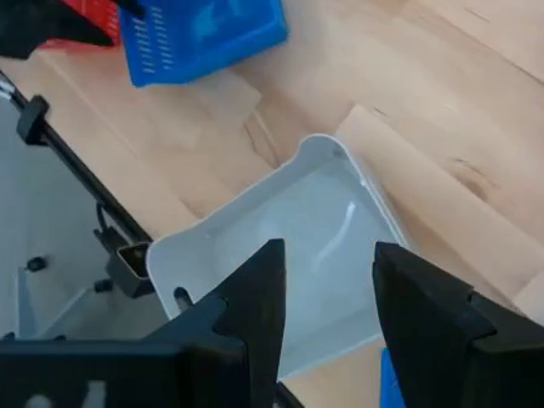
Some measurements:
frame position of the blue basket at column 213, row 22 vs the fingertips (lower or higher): higher
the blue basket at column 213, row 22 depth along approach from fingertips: 33.9cm
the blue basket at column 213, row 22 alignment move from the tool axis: left: 9.2cm, up: 6.5cm
